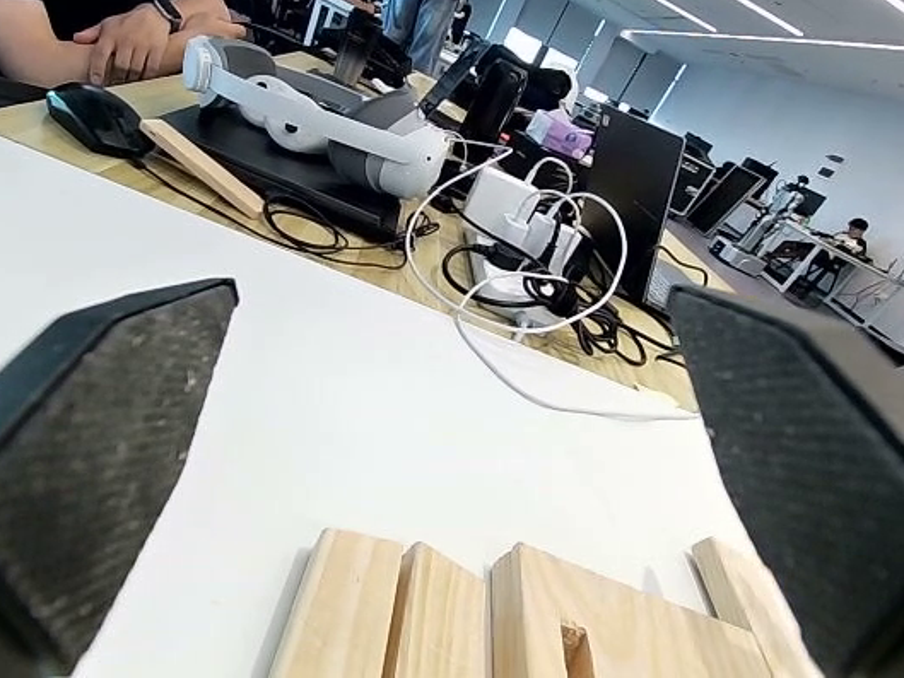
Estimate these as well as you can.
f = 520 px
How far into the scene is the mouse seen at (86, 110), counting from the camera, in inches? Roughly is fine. Approx. 18 inches
